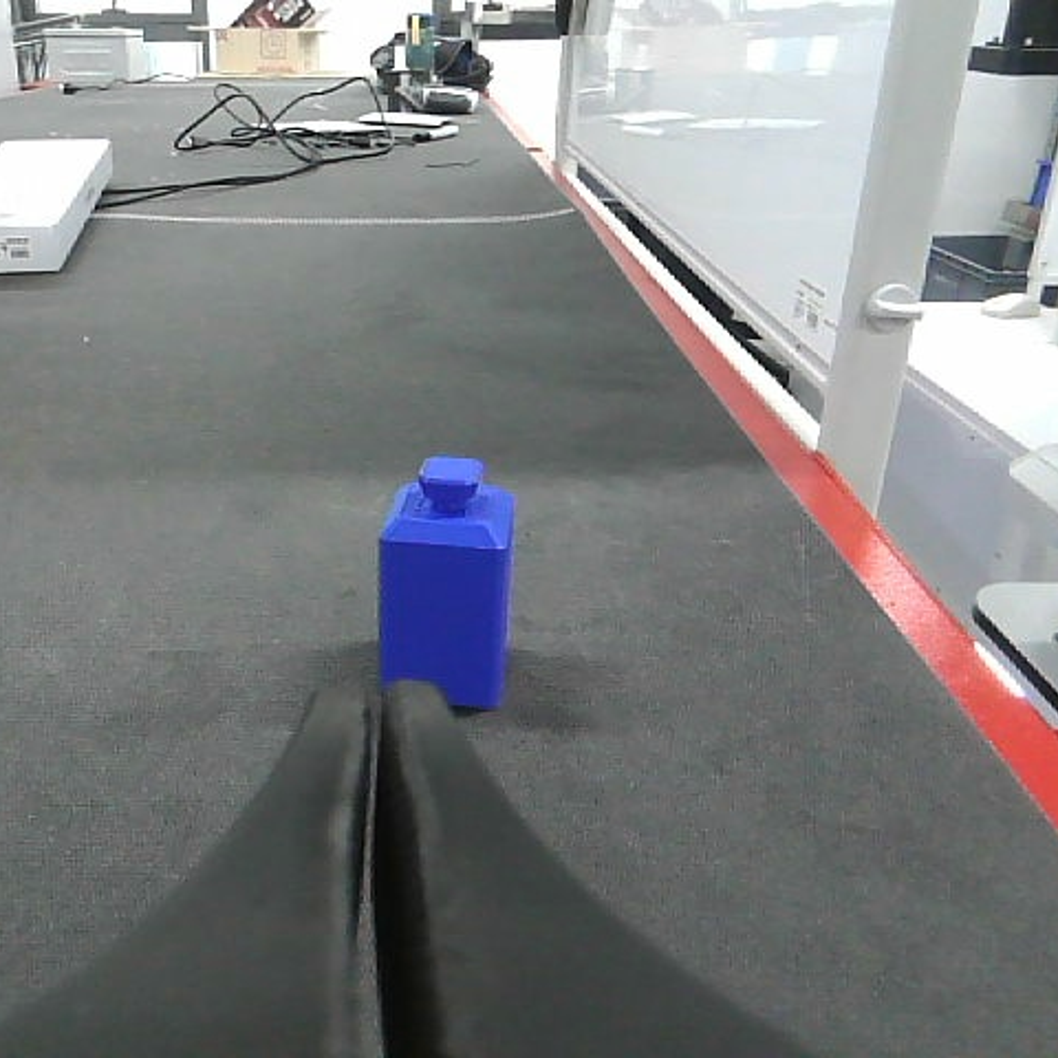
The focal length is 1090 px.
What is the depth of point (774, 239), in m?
0.77
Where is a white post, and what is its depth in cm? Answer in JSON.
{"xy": [873, 221], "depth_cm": 57.0}
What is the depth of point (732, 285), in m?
0.86
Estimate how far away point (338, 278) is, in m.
1.03
